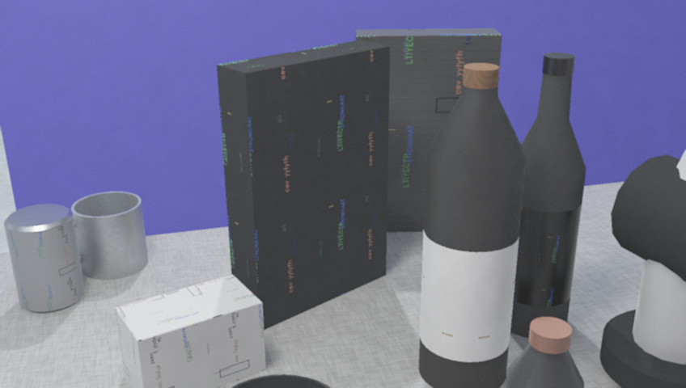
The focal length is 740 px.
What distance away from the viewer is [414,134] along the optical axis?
1.007m

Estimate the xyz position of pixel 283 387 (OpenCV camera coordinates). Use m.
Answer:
(-0.055, 0.178, 0.686)

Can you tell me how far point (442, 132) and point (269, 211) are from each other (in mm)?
221

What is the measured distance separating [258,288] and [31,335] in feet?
0.848

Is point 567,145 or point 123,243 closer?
point 567,145

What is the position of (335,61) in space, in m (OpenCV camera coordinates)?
(-0.008, -0.140, 0.786)

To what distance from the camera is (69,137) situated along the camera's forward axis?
1266 mm

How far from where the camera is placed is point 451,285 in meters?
0.676

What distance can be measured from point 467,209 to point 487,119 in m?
0.080

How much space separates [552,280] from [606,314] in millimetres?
120

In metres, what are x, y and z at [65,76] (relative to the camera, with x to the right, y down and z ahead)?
(-0.457, -0.194, 1.229)

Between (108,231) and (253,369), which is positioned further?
(108,231)

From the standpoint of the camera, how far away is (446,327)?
69.5 centimetres

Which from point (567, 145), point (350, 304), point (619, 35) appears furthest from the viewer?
point (619, 35)

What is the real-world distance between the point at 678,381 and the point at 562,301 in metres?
0.147

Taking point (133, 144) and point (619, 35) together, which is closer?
point (133, 144)

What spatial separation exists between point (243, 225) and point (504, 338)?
292mm

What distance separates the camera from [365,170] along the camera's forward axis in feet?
2.832

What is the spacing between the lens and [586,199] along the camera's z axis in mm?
1172

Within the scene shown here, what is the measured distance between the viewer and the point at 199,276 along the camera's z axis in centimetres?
94.5

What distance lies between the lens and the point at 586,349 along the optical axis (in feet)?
2.586

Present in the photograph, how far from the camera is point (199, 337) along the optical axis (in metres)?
0.700

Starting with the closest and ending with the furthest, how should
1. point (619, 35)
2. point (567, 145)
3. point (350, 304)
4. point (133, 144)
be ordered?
point (567, 145)
point (350, 304)
point (133, 144)
point (619, 35)
